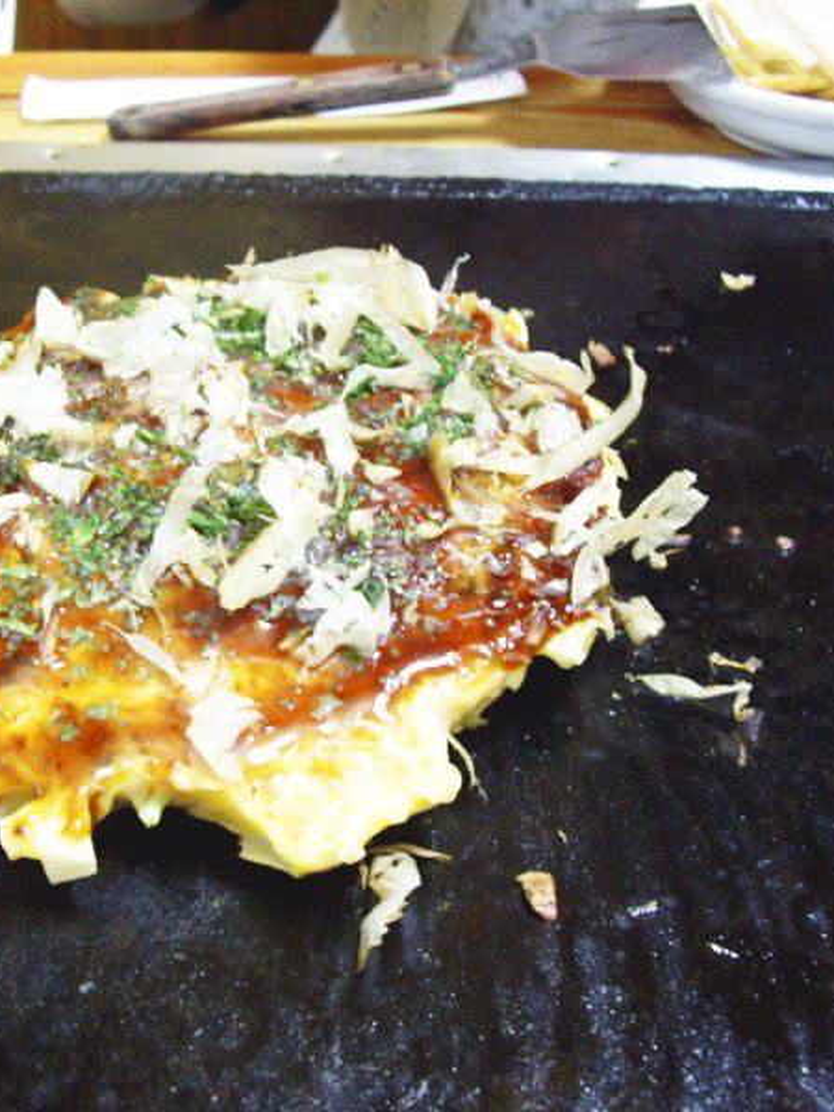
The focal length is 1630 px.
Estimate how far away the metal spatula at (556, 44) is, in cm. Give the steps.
Edge pixels: (112, 114), (721, 52)
True size across the line of sight ≈ 21.9 cm
Apparent size = √((721 - 112)² + (114 - 52)²) = 612 px
Depth = focal length · true size / apparent size = 1630 · 21.9 / 612 = 58.3 cm
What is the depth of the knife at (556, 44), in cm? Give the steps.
Edge pixels: (110, 115), (721, 52)
True size across the line of sight ≈ 22.0 cm
Apparent size = √((721 - 110)² + (115 - 52)²) = 614 px
Depth = focal length · true size / apparent size = 1630 · 22.0 / 614 = 58.4 cm
